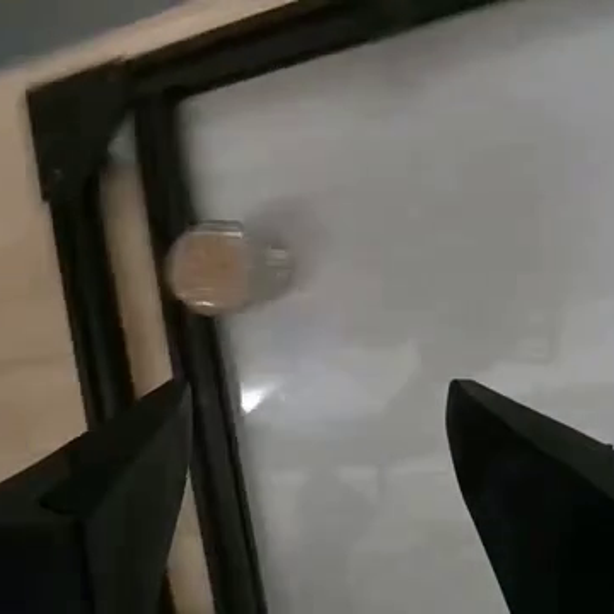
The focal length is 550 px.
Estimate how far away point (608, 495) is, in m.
0.062
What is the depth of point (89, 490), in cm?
6.3
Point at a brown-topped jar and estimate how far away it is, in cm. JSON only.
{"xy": [220, 270], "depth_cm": 23.4}
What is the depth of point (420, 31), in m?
0.242
